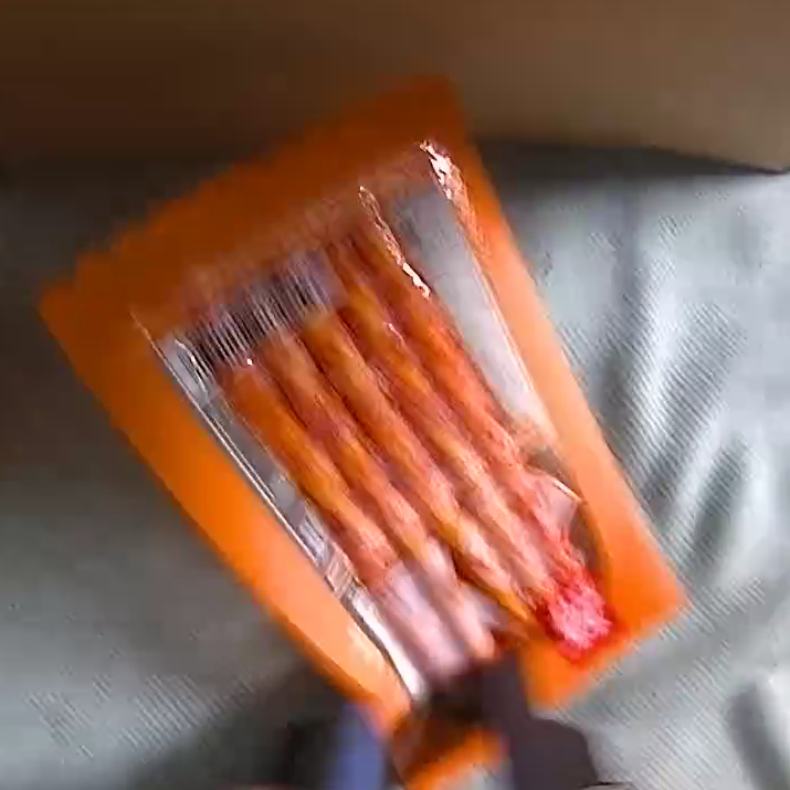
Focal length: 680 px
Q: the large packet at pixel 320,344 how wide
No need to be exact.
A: Maybe 57 millimeters.
